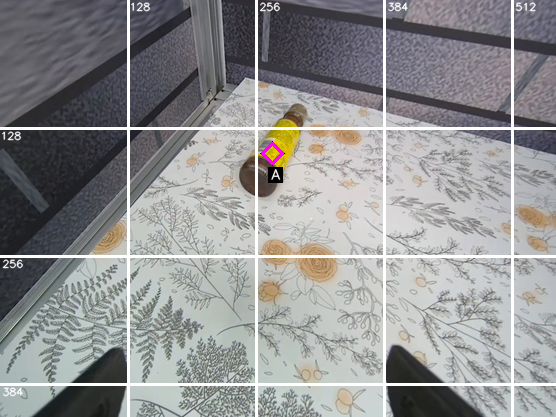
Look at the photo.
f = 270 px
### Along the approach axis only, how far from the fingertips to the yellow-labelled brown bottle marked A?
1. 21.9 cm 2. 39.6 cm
1

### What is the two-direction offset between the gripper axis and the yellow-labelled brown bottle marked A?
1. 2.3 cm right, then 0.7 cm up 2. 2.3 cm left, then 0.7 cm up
1

